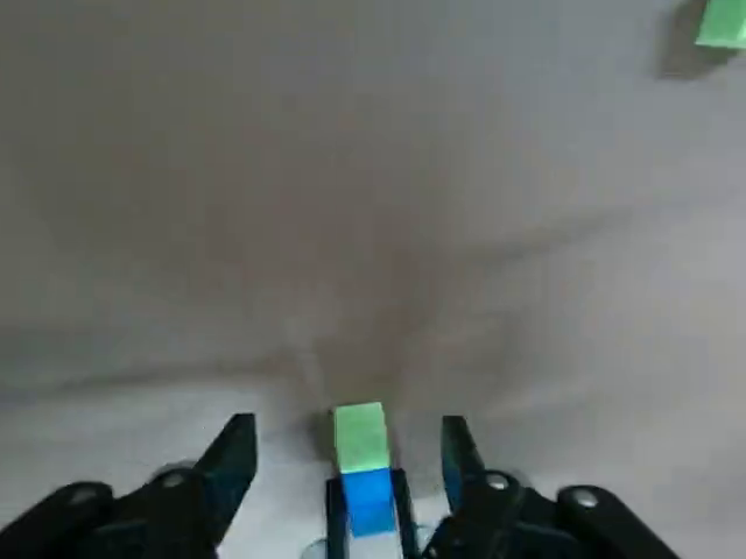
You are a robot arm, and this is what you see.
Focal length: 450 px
Input: In this camera frame, is the green magnetic cube near (359,436) above or below where the gripper is pointing, i.e. should it move up or down?
a. down
b. up
Output: a
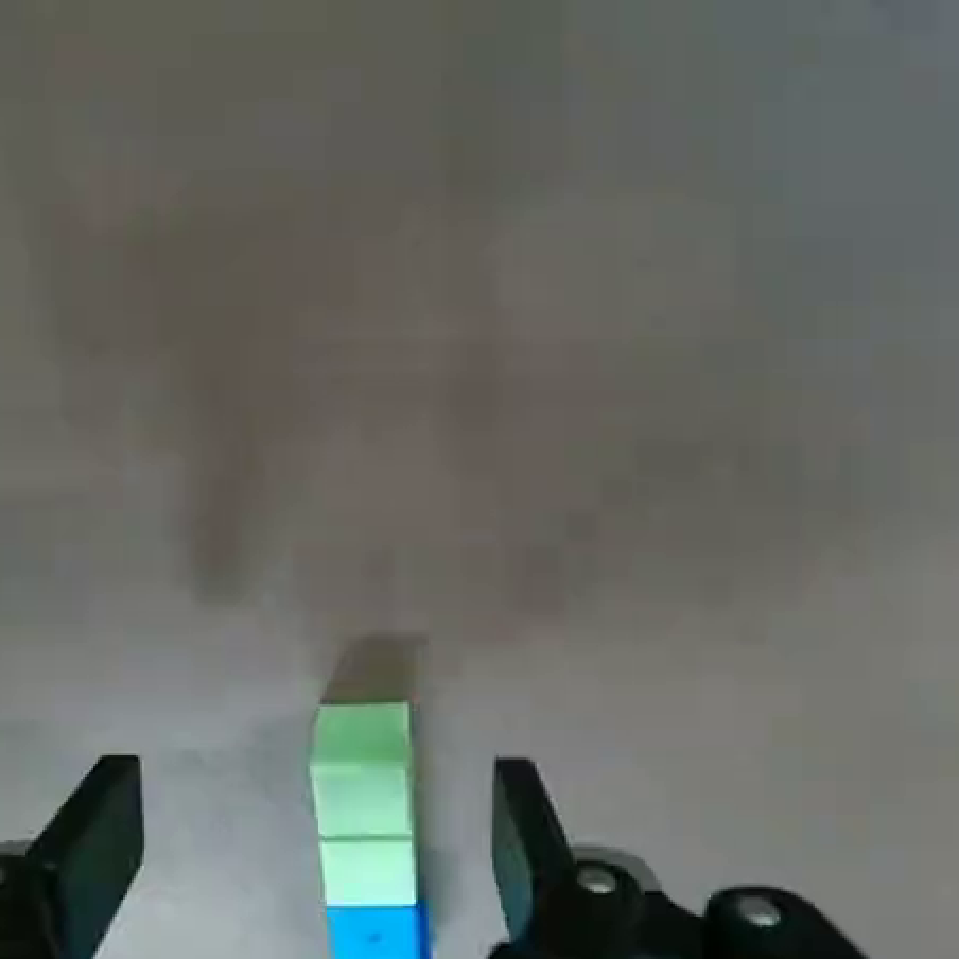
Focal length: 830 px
Input: In this camera frame, is the blue cube near (378,943) above or below where the gripper is pointing, i.e. should it move up or down?
a. down
b. up
Output: a
